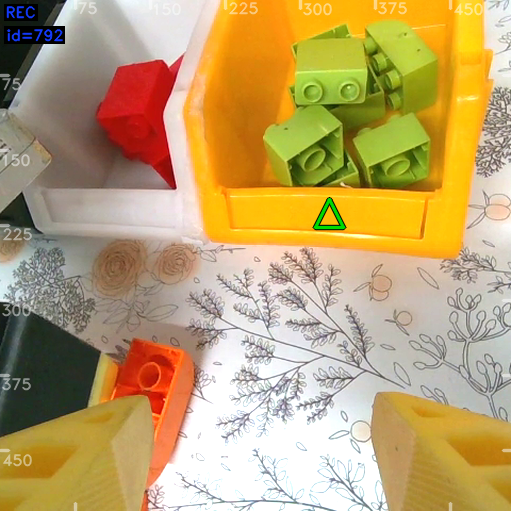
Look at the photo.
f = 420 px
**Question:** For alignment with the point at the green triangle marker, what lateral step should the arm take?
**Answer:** 3.1 centimeters right.

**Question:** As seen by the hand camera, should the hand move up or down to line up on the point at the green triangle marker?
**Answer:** Up.

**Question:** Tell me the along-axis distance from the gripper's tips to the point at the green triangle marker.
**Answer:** 10.5 centimeters.

